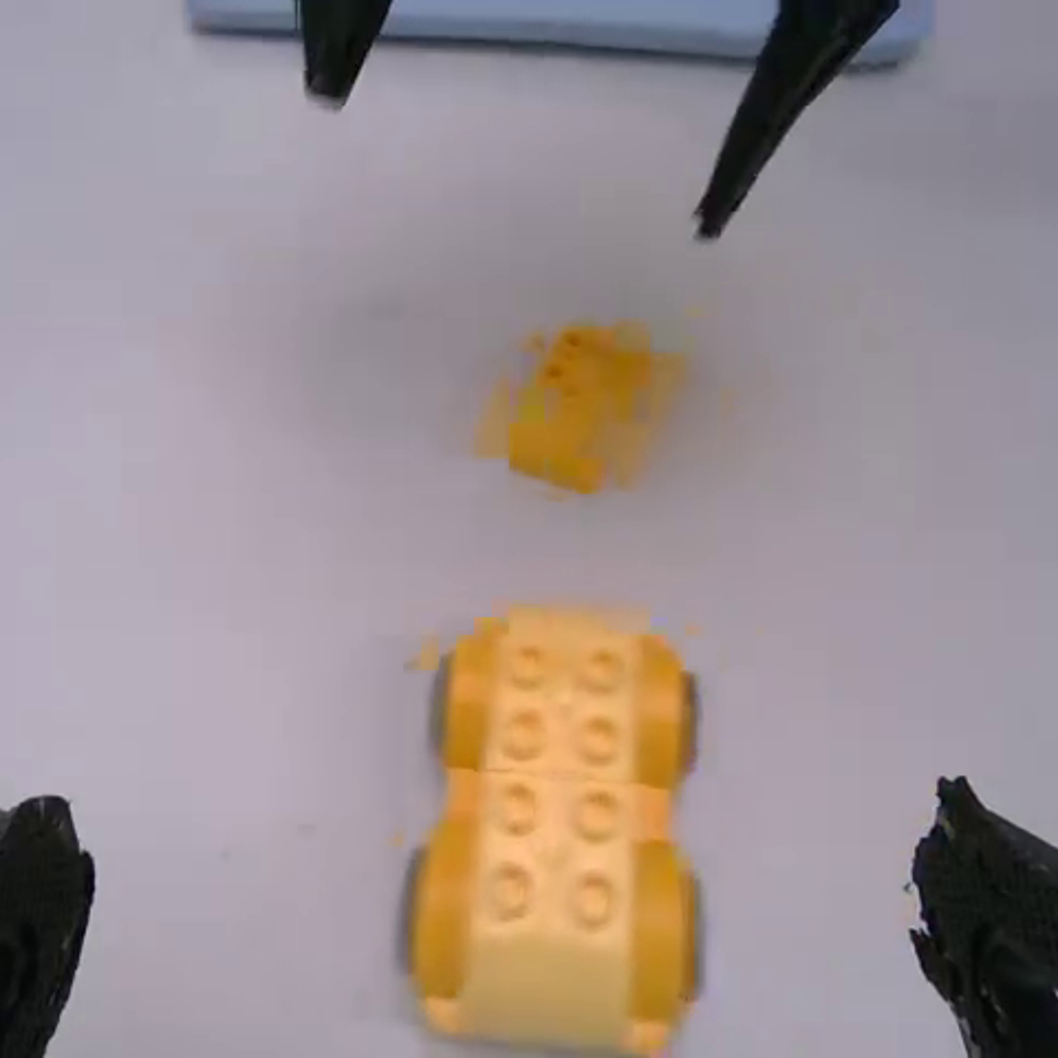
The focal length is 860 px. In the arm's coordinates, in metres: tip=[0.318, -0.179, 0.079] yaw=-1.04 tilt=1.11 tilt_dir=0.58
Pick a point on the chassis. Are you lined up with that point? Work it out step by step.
Chassis: pixel (560, 849)
Where the gripper would land if lowered straight down: (541, 987)
Gap right in the picture ≈ 0.005 m
Gap up in the picture ≈ 0.024 m
Picture right, in the arm's axes = (cos(yaw), sin(yaw)) = (cos(-1.04), sin(-1.04)) = (0.506, -0.862)
Picture up, in the arm's axes = (-sin(yaw), cos(yaw)) = (0.862, 0.506)
Move = gap right × picture right + gap up × picture up = 0.005 × (0.506, -0.862) + 0.024 × (0.862, 0.506) = (0.023, 0.008) m
Target = tip + move = (0.318, -0.179) + (0.023, 0.008) = (0.341, -0.171) m
Length of the move = √(0.023² + 0.008²) = 0.024 m
Lined up (within 0.02 m)? 0.024 ≥ 0.02, so no
